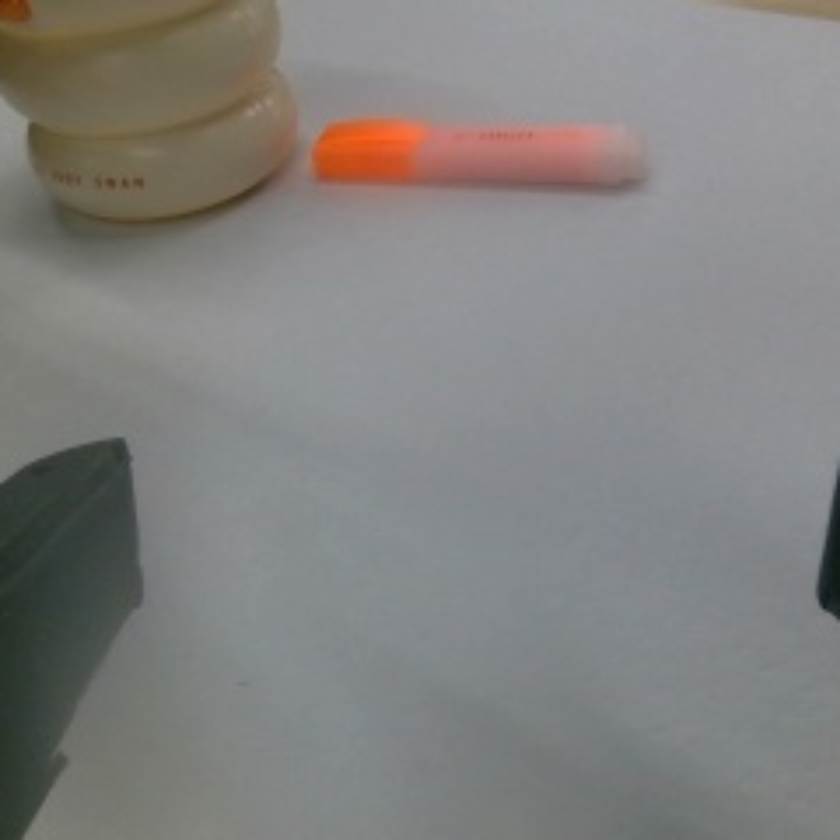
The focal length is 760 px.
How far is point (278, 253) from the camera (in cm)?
25.4
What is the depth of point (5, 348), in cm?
23.1
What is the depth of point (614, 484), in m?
0.172
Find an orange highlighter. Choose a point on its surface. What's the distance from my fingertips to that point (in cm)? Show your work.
Where the fingertips would meet: pixel (468, 463), depth ≈ 11.2 cm
Orange highlighter: pixel (369, 148), depth ≈ 27.8 cm
Forward = object depth - fingertip depth = 27.8 - 11.2 = 16.6 cm
Right of the fingertips ≈ -2.3 cm
Down from the fingertips ≈ -10.5 cm
Distance = sqrt(forward^2 + right^2 + down^2) = sqrt(16.6^2 + (-2.3)^2 + (-10.5)^2) = 19.8 cm
